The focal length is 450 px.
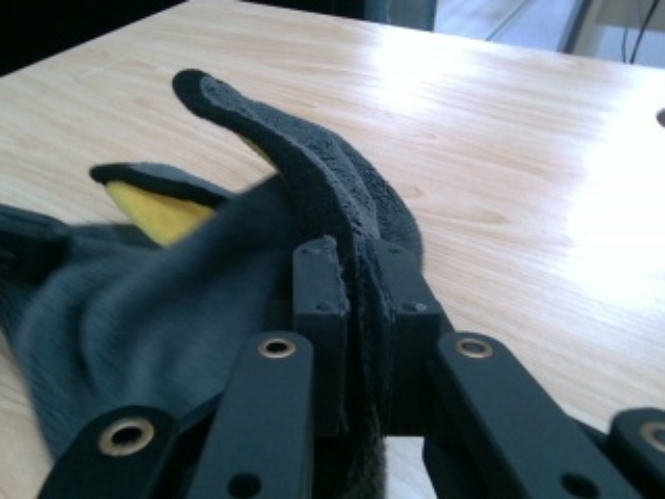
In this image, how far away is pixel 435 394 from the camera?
0.241 feet

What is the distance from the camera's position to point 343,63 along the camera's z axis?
1.332 ft

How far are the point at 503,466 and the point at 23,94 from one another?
19.50 inches

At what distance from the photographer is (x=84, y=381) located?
17.5 cm

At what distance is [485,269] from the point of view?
22.7 centimetres

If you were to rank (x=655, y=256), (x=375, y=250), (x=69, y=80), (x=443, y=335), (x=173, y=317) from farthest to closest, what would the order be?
(x=69, y=80) → (x=655, y=256) → (x=173, y=317) → (x=375, y=250) → (x=443, y=335)

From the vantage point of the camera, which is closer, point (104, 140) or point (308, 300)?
point (308, 300)

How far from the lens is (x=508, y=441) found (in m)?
0.054

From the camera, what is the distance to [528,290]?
21.7cm

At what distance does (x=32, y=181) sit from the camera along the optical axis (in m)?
0.299

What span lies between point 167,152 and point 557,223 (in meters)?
0.254

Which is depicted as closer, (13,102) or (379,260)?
(379,260)

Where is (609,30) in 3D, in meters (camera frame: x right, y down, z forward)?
(0.940, -0.745, 1.571)

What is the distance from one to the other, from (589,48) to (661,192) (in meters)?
1.701

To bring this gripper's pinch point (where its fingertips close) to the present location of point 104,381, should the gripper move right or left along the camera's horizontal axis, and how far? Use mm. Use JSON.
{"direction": "left", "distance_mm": 94}

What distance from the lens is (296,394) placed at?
0.197 feet

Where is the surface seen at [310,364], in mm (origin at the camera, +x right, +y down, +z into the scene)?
(-3, 17, 66)

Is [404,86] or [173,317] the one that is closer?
[173,317]

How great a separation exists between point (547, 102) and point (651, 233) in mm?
141

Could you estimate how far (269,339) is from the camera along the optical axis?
7.1 cm

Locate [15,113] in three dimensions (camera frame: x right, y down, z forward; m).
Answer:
(-0.275, -0.118, 0.376)

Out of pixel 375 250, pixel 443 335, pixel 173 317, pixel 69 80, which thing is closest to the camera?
pixel 443 335

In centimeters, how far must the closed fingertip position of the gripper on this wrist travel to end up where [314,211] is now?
2.1

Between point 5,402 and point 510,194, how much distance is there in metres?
0.274

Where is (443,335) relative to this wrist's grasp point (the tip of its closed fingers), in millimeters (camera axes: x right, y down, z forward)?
(15, 6, -36)

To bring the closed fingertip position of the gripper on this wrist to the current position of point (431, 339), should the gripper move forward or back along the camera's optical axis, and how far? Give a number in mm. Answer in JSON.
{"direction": "back", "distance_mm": 35}

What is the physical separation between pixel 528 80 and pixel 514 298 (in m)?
0.230
